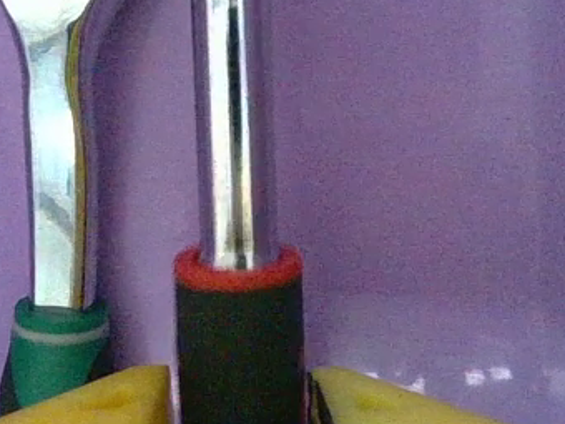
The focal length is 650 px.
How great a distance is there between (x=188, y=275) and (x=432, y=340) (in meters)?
0.050

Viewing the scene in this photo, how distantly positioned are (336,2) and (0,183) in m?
0.068

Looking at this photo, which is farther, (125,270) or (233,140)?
(125,270)

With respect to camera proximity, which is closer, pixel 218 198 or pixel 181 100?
pixel 218 198

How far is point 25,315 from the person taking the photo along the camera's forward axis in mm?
108

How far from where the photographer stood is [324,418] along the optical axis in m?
0.079

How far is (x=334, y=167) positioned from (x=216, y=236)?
32mm

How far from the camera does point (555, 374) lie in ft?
0.372

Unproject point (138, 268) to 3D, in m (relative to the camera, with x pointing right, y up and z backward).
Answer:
(-0.025, -0.010, -0.112)

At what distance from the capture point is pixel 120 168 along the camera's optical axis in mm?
106

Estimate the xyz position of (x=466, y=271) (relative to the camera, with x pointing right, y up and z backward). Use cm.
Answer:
(3.0, -0.9, -11.0)

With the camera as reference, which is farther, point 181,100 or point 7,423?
point 181,100

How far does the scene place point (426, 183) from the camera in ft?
0.348

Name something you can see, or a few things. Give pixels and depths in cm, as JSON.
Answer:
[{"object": "red-collared ratchet", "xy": [235, 172], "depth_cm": 8.0}]

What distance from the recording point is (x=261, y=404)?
0.273ft

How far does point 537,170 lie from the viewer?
0.103m

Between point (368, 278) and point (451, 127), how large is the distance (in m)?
0.029

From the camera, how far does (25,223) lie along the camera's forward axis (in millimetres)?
117
